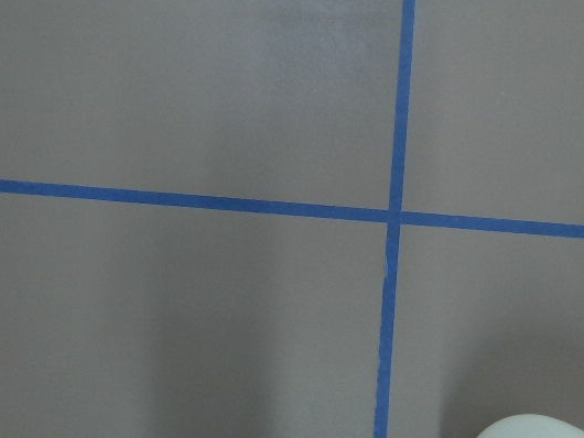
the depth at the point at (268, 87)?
Around 40.3 cm
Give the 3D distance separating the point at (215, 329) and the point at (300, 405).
Around 8.5 cm
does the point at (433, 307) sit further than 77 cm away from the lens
No
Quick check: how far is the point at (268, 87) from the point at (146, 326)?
Around 20.8 cm
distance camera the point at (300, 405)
Around 38.1 cm
